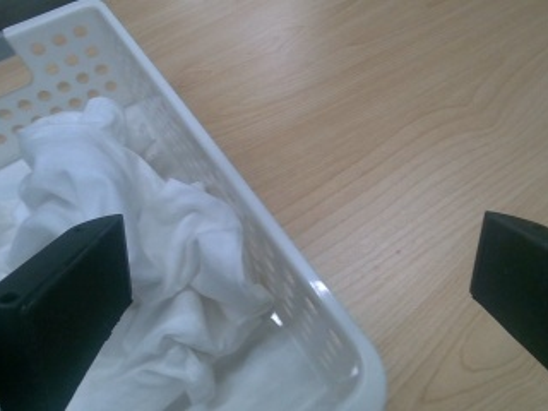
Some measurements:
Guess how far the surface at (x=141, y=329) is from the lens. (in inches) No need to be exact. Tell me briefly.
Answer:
The scene depth at the surface at (x=141, y=329) is 7 inches.
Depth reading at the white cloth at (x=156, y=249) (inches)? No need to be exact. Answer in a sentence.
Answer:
The distance between the lens and the white cloth at (x=156, y=249) is 7 inches.
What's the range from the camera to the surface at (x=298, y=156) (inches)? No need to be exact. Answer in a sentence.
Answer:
In this image, the depth of the surface at (x=298, y=156) is roughly 11 inches.
